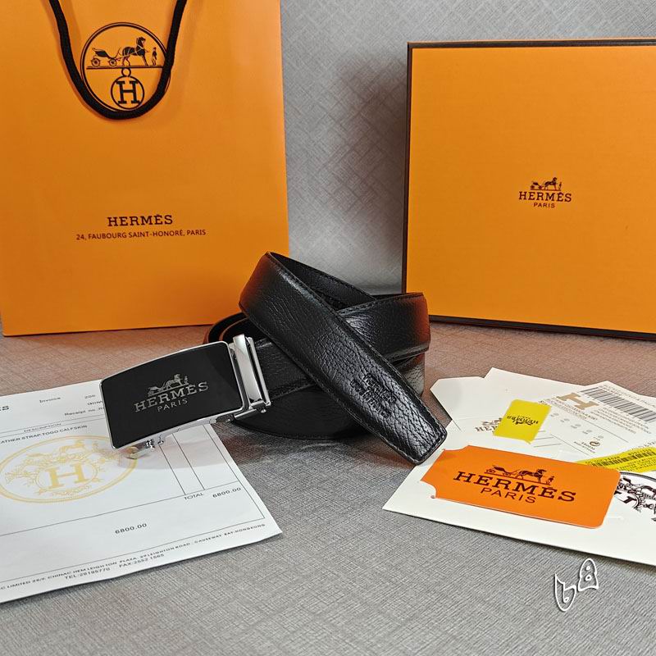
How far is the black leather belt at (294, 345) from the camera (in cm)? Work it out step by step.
Edges: (105, 417), (446, 432)
Physical size ≈ 19.3 cm
Apparent size = √((446 − 105)² + (432 − 417)²) = 341 px
Focal length ≈ 810 px
Depth = focal length × physical size ÷ apparent size = 810 × 19.3 ÷ 341 = 45.8 cm
